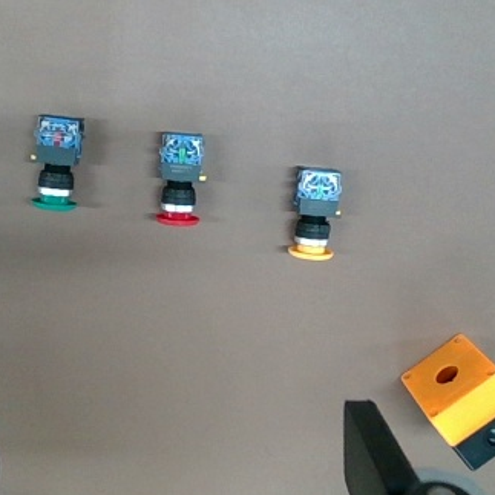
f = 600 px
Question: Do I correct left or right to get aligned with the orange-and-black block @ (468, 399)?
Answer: Right

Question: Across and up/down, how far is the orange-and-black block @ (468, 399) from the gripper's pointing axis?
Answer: 228 mm to the right, 144 mm down

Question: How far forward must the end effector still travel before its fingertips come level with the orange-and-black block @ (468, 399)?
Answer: 307 mm

